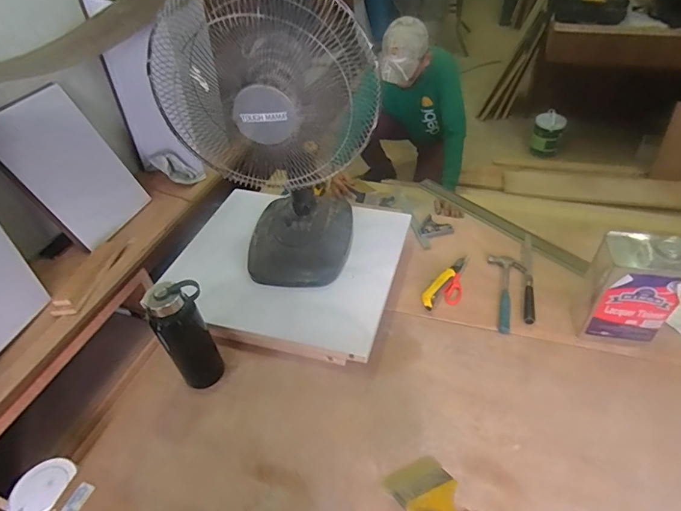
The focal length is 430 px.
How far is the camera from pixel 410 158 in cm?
236.2

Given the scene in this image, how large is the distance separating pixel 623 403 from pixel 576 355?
12.3 centimetres

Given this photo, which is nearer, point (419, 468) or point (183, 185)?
point (419, 468)

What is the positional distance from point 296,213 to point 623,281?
72.4 cm

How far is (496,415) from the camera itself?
2.699ft

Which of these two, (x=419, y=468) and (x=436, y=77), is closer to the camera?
(x=419, y=468)

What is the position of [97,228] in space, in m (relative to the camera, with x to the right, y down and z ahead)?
(-0.897, -0.101, 1.655)

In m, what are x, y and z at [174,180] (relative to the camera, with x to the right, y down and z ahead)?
(-0.659, -0.301, 1.766)

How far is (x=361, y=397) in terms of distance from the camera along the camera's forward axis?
0.867m

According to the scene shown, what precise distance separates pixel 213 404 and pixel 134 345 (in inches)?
39.28

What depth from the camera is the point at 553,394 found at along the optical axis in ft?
2.779

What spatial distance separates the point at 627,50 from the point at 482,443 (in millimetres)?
2046

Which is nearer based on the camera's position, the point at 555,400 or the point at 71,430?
the point at 555,400

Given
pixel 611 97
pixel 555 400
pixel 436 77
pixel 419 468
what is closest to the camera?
pixel 419 468

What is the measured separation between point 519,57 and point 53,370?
2.568 m

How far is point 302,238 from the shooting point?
102.9cm

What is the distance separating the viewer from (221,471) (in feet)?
2.601

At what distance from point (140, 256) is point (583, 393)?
1389 mm

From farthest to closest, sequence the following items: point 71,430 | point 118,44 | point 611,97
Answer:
point 611,97 > point 71,430 > point 118,44

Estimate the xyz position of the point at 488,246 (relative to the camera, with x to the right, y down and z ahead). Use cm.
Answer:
(40.0, -2.5, 112.8)

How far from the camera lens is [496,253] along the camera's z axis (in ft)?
3.629

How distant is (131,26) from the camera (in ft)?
4.249

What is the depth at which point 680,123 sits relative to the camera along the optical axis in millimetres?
1982
